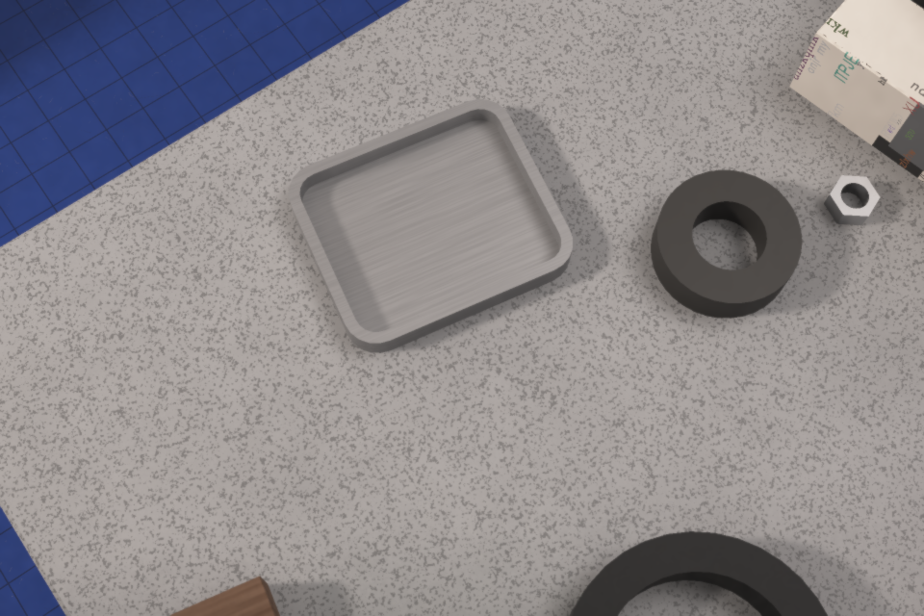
**the roll of tape seen at [743, 210], width**
6.1 centimeters

**How far from the camera would you say the tray is?**
Approximately 56.7 centimeters.

**Grasp planning: width of the tray?**
I'd estimate 10.6 centimeters.

